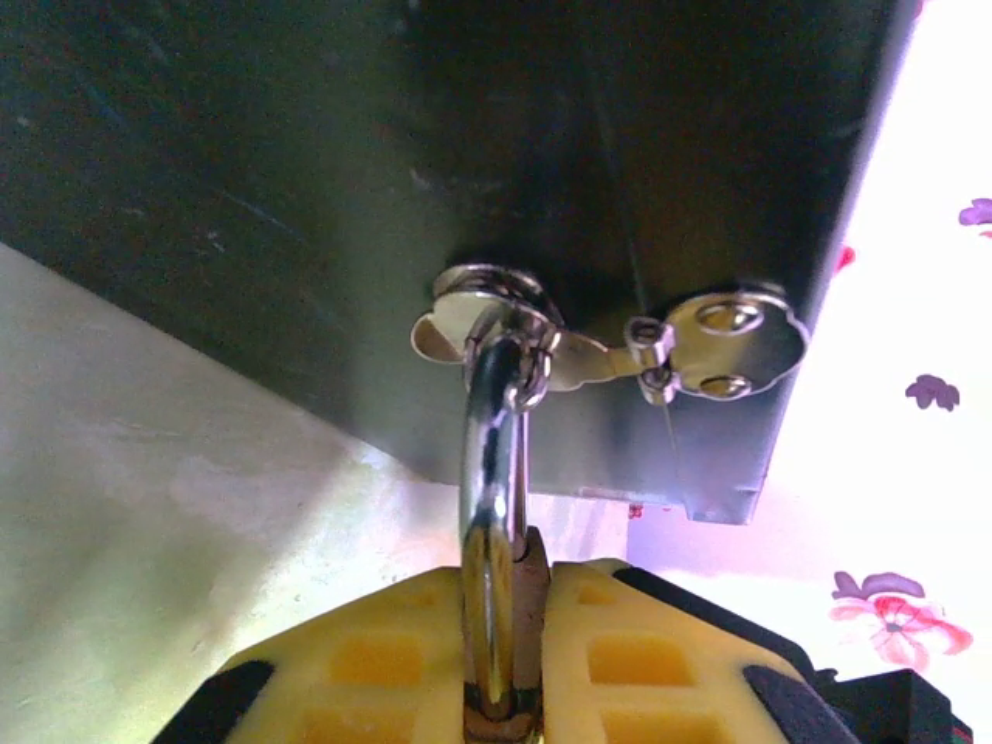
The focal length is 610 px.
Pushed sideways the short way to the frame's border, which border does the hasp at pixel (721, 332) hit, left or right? Right
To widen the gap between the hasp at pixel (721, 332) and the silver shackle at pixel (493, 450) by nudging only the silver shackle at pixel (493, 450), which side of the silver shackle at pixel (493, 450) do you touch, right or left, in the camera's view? Right
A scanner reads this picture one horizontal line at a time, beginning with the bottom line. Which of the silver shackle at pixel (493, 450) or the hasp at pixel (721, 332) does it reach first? The silver shackle
